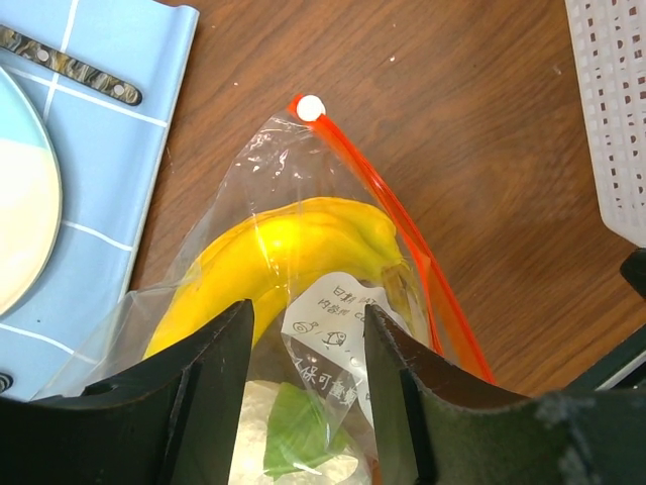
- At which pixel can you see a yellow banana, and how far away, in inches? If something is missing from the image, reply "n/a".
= (274, 254), 8 in
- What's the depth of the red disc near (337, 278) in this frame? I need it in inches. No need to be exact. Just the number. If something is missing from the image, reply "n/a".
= n/a
